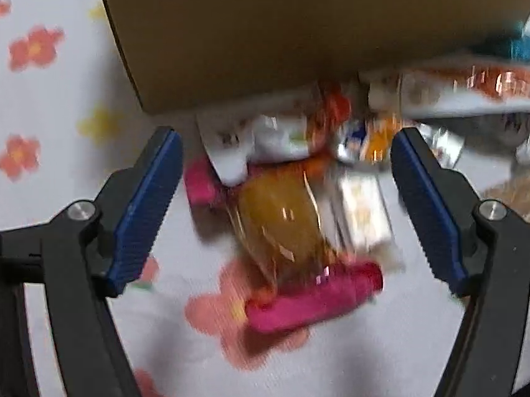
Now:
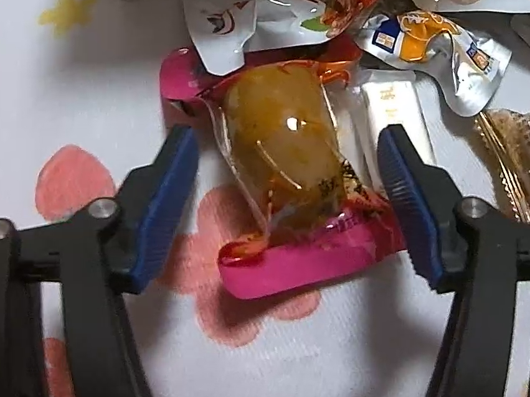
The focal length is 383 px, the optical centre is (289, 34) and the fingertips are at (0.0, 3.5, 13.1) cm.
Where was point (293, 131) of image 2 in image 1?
[285, 217]
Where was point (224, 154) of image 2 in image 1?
[240, 238]
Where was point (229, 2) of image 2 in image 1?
[233, 121]
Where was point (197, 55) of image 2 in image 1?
[212, 167]
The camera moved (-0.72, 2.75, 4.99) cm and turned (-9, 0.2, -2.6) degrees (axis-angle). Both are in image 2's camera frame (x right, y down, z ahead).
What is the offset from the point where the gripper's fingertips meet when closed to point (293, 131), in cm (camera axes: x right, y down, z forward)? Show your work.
Match in image 1: (285, 217)
Lens distortion: too large to triangulate
Estimated depth ≈ 10.8 cm
Right of the camera = (x − centre x) × depth / focal length = (293 − 289) × 10.8 / 383 = 0.1 cm
Down from the camera = (y − centre y) × depth / focal length = (131 − 34) × 10.8 / 383 = 2.7 cm
Offset = (right, down, depth) − fingertips = (0.1, 2.7, 10.8) − (0.0, 3.5, 13.1) = (0.1, -0.8, -2.3) cm
Would the fingertips close on that exact spot? maybe
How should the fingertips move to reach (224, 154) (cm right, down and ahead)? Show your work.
Match in image 1: (240, 238)
Lens distortion: too large to triangulate
Estimated depth ≈ 11.8 cm
Right of the camera = (x − centre x) × depth / focal length = (224 − 289) × 11.8 / 383 = -2.0 cm
Down from the camera = (y − centre y) × depth / focal length = (154 − 34) × 11.8 / 383 = 3.7 cm
Offset = (right, down, depth) − fingertips = (-2.0, 3.7, 11.8) − (0.0, 3.5, 13.1) = (-2.0, 0.2, -1.3) cm
Would the fingertips close on that exact spot? maybe
